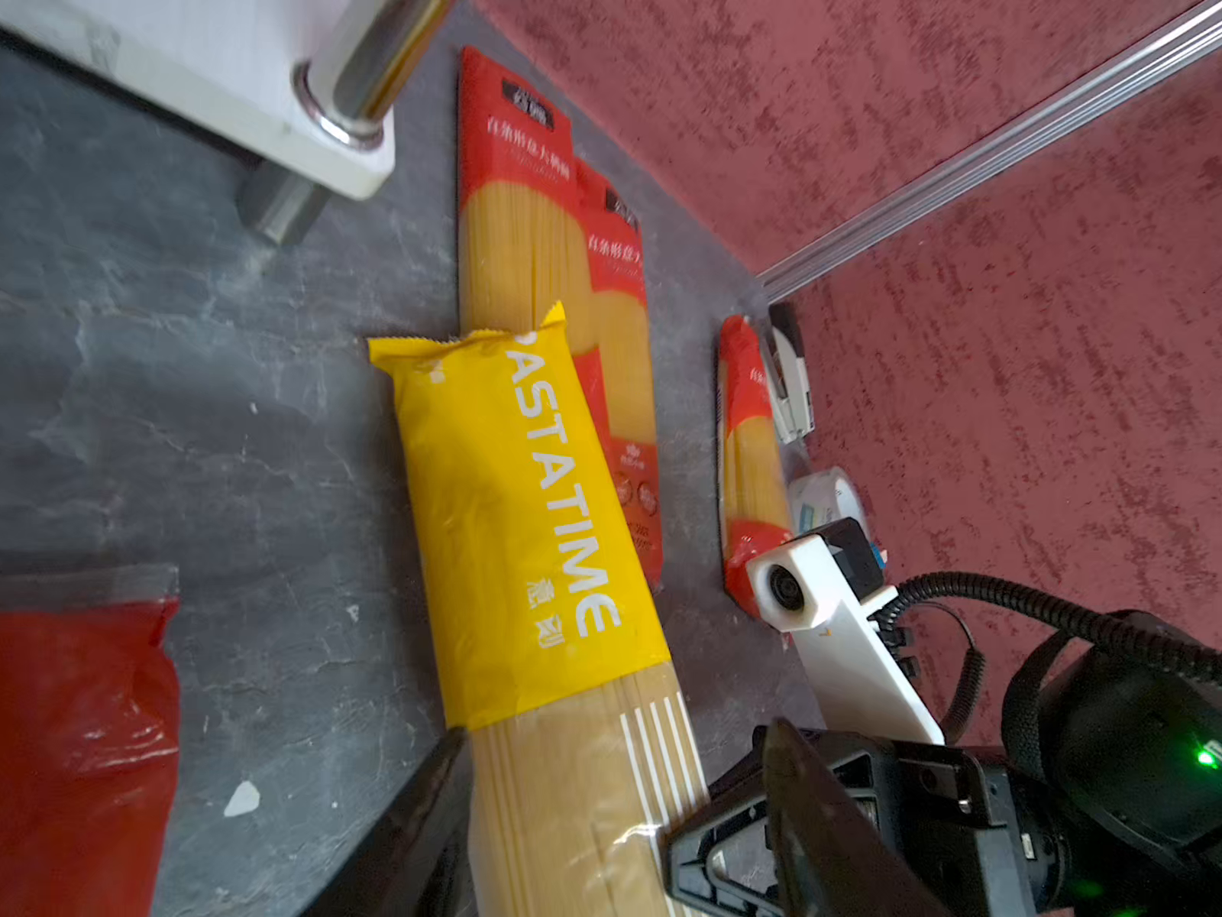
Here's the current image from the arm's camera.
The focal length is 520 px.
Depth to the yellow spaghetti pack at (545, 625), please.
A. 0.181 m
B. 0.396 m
A.
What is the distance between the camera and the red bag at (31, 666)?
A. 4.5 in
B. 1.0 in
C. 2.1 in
A.
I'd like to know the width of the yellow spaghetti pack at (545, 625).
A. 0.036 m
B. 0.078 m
B.
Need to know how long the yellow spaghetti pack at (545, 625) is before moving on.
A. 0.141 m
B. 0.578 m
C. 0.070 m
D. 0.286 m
A.
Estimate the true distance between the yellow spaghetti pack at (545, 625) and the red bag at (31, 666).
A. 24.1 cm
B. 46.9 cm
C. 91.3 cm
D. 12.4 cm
D.
